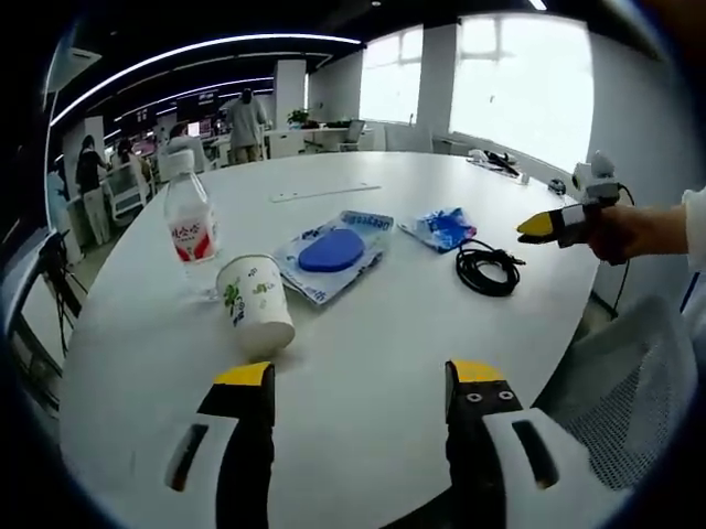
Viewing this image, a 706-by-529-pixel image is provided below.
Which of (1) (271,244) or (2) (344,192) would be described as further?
(2) (344,192)

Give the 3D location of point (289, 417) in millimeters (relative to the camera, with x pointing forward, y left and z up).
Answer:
(151, 57, -124)

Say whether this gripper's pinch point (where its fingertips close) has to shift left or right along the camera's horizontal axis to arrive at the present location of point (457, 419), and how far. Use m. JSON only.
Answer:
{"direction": "right", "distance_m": 0.038}

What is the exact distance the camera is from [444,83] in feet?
7.545

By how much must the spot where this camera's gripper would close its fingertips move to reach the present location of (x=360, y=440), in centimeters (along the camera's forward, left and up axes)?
(1.6, -0.2, -8.5)

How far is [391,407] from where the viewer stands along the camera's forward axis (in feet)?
0.540

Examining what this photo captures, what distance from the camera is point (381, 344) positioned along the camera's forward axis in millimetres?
218

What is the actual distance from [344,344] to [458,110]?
3.214 metres

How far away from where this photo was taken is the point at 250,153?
2386 millimetres

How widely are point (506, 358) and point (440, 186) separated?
0.614 m

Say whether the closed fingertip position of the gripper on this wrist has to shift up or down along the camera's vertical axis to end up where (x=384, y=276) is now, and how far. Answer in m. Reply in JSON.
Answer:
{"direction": "up", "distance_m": 0.033}

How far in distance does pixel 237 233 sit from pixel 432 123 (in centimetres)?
329.6

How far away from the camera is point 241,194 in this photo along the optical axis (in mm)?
556

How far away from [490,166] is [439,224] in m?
1.197

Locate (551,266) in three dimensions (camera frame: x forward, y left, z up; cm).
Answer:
(35.3, -38.3, -0.7)

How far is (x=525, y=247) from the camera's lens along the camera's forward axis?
40.3 cm

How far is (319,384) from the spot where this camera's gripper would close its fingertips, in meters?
0.084

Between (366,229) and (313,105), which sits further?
(313,105)

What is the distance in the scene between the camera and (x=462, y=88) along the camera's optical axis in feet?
6.976

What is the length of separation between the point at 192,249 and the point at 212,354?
0.359ft

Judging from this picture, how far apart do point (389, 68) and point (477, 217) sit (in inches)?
167.32

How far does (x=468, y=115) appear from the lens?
2.245m

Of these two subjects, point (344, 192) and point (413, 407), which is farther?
point (344, 192)

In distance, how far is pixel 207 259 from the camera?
8.41 inches

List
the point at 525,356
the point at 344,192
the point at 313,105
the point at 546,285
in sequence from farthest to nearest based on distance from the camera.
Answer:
the point at 313,105, the point at 344,192, the point at 546,285, the point at 525,356

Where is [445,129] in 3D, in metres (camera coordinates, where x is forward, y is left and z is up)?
(2.618, -1.138, 1.794)

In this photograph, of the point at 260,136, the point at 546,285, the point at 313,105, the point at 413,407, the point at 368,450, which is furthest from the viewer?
the point at 313,105
